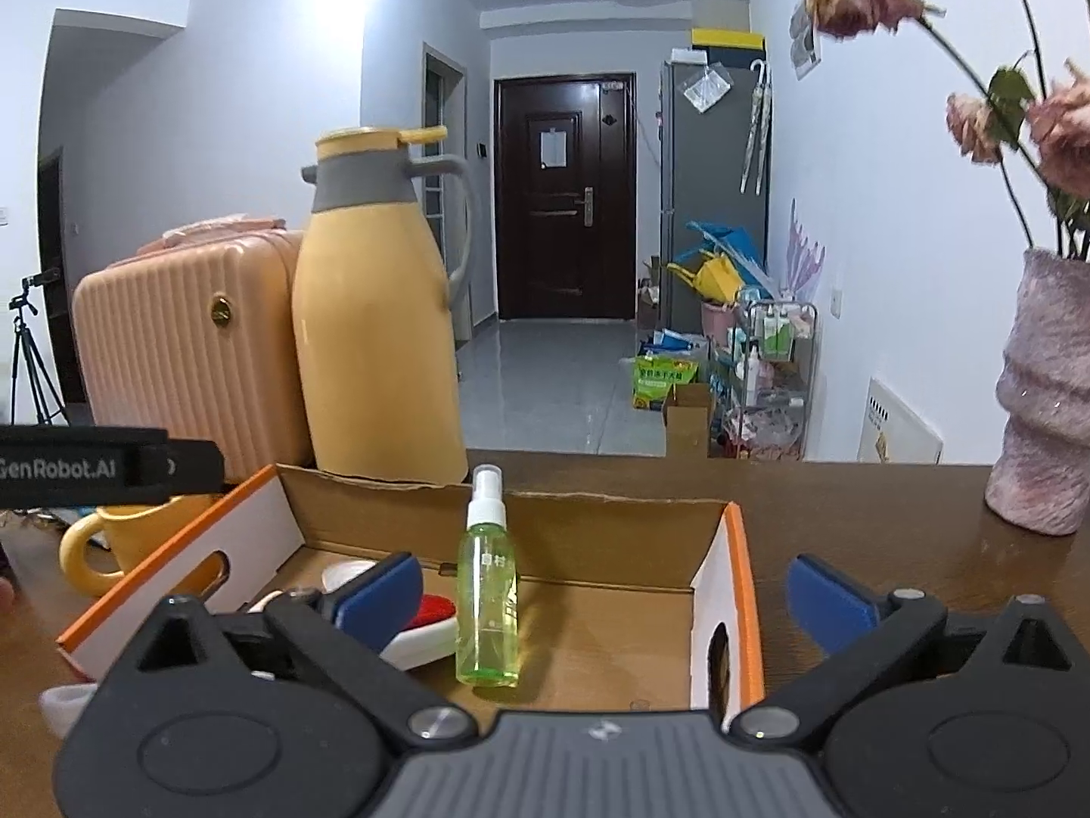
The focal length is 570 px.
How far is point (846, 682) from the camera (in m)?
0.063
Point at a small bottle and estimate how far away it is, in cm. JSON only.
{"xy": [489, 648], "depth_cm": 26.1}
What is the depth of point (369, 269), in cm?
38.9
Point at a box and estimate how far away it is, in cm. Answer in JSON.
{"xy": [690, 402], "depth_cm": 214.4}
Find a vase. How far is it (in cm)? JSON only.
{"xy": [1069, 352], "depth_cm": 33.1}
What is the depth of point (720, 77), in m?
2.444
